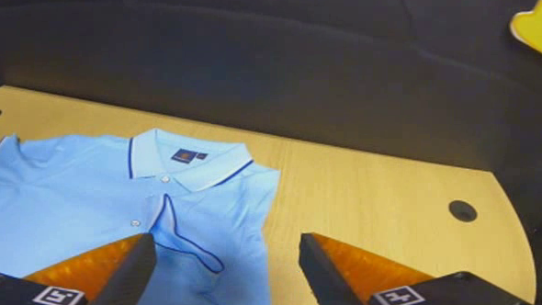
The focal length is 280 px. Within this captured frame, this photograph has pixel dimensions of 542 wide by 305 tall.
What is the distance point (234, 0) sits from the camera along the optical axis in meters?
0.26

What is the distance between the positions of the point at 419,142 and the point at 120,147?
1.611ft

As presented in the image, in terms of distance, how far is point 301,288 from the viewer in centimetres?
25.6

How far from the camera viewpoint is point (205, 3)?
26.7cm

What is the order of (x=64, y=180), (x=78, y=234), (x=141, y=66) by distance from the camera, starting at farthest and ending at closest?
(x=141, y=66)
(x=64, y=180)
(x=78, y=234)

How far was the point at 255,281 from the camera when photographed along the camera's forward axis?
25.5cm

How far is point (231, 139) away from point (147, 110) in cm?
17.1

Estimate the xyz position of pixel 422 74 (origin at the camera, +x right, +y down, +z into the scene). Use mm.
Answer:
(206, -110, 311)

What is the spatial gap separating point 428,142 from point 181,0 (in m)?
0.45

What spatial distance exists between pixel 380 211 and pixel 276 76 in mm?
261

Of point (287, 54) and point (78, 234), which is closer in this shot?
point (78, 234)

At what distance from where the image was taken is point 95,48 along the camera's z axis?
33.5 centimetres

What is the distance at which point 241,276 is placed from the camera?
0.845 ft

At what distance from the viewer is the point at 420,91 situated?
0.34m

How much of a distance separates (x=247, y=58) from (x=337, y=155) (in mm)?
235

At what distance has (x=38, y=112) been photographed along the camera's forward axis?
39.1cm

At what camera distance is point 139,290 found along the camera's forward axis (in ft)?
0.35

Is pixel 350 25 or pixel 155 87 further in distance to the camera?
pixel 155 87

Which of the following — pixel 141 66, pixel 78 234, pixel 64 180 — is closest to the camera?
pixel 78 234

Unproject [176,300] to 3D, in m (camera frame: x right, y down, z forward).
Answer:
(-0.082, 0.164, 0.217)

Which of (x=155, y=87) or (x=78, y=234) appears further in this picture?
(x=155, y=87)

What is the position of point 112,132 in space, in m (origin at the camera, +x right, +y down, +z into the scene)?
(-0.259, -0.035, 0.405)

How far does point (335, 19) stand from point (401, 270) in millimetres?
280
